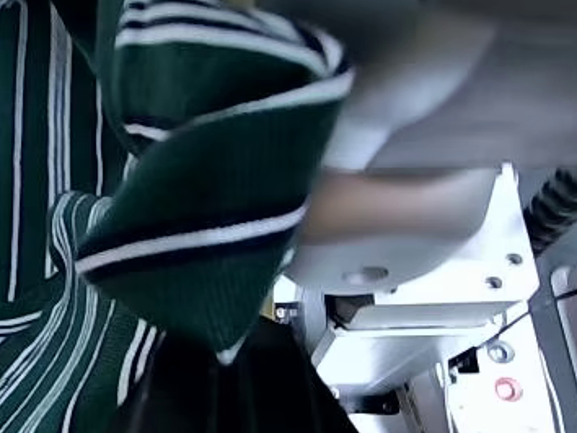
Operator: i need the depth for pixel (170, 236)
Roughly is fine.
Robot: Roughly 61mm
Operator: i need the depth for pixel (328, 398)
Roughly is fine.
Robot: Roughly 64mm
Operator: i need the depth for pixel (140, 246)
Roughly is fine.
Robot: Roughly 61mm
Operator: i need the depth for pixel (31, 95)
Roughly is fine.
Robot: Roughly 245mm
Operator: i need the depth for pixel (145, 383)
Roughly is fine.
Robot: Roughly 61mm
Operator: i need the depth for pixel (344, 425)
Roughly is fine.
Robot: Roughly 62mm
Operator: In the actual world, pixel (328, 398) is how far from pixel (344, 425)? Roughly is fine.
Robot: Roughly 4mm
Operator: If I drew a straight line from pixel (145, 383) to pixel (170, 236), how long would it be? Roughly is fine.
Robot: Roughly 20mm
